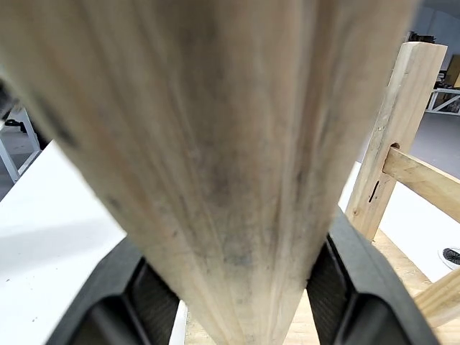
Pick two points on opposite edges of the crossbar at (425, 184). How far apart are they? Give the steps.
True size ≈ 2.5 cm
Opposite edges: (419, 194), (436, 169)
Size in the image = √((436 − 419)² + (194 − 169)²) = 30 px
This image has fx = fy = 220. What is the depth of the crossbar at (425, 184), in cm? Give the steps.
Depth = focal length × true size / size in the image = 220 × 2.5 / 30 = 18.3 cm
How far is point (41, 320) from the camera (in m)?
0.191
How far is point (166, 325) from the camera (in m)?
0.071
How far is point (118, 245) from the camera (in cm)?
6.9
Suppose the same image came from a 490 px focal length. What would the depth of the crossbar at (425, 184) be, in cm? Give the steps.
Depth = focal length × true size / size in the image = 490 × 2.5 / 30 = 40.8 cm
